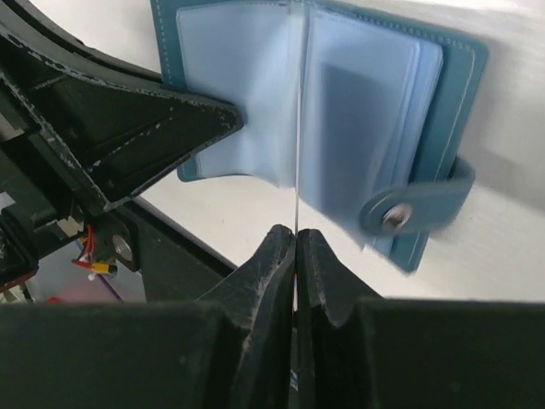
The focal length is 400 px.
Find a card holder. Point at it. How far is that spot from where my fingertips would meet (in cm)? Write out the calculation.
Where the fingertips would meet: pixel (296, 234), depth ≈ 14.9 cm
Card holder: pixel (350, 80), depth ≈ 17.3 cm
Forward = object depth - fingertip depth = 17.3 - 14.9 = 2.4 cm
Right of the fingertips ≈ 2.3 cm
Down from the fingertips ≈ -6.4 cm
Total distance = √(forward² + right² + down²) = √(2.4² + 2.3² + (-6.4)²) = 7.2 cm
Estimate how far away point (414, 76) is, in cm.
15.3
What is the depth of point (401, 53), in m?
0.15
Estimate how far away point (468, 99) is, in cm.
14.5
